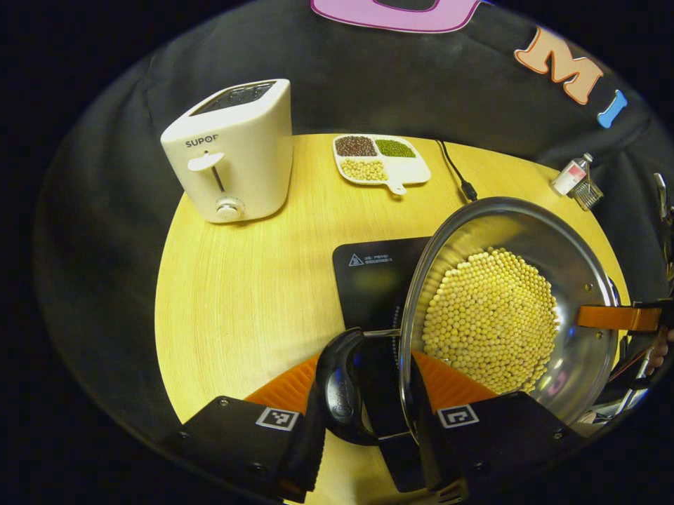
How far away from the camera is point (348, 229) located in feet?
0.908

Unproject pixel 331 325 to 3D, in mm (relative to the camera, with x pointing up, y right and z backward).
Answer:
(-82, -7, -211)

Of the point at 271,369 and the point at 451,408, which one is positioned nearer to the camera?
the point at 451,408

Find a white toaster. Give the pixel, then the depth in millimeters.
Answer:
(229,151), 170 millimeters

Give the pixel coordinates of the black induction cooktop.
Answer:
(371,277)

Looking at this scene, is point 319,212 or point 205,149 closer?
point 205,149

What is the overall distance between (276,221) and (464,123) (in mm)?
493

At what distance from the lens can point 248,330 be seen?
204 millimetres

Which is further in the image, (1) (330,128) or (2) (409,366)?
(1) (330,128)

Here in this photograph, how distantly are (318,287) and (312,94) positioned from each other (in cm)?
38.7

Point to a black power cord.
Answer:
(458, 174)

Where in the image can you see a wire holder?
(589, 194)

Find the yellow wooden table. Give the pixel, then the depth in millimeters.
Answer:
[234,295], 222 millimeters

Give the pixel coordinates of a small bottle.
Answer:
[569,174]

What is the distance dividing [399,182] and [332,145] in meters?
0.164

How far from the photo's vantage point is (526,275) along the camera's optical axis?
18.0cm

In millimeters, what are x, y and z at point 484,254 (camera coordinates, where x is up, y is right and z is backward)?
(-1, 144, -187)

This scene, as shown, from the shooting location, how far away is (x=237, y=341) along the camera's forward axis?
0.644ft

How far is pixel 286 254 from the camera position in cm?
25.3

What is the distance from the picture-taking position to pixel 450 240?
0.525 ft

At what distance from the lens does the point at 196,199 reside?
21.8cm

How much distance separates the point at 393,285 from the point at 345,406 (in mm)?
130

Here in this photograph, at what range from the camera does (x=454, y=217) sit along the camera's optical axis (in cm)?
13.8
